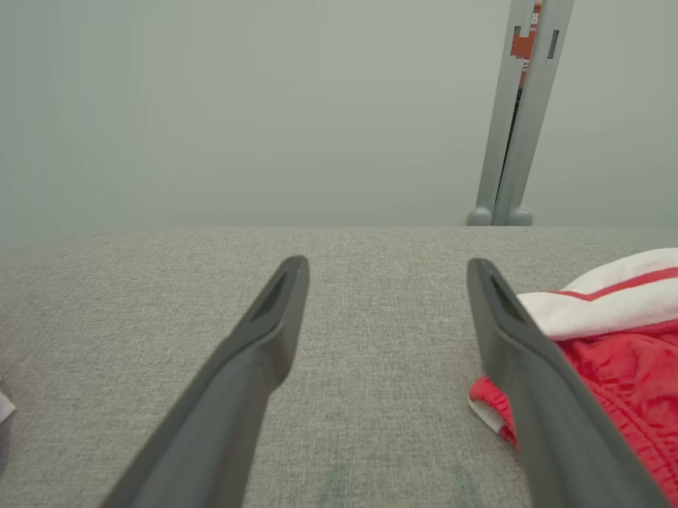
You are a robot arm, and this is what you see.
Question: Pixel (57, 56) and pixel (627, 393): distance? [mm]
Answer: About 684 mm.

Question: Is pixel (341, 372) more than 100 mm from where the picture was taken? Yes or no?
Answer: Yes.

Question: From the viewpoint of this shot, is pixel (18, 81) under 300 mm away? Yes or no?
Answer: No.

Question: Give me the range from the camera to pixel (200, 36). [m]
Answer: About 0.502 m.

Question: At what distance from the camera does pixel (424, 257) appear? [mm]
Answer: About 279 mm.

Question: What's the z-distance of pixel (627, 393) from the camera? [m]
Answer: About 0.132 m.

